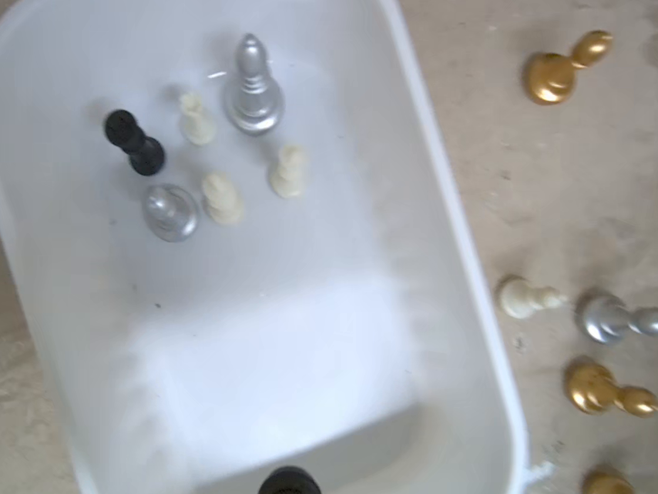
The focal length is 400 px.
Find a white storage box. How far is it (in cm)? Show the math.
Location: (435, 169)
Endpoints: (37, 351), (465, 220)
Size in the image = √((465 - 37)² + (351 - 220)²) = 448 px
Actual size ≈ 16.3 cm
Depth = focal length × actual size / size in the image = 400 × 16.3 / 448 = 14.6 cm
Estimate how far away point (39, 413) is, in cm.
20.4
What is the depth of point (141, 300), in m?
0.204
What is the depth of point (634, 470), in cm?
22.3
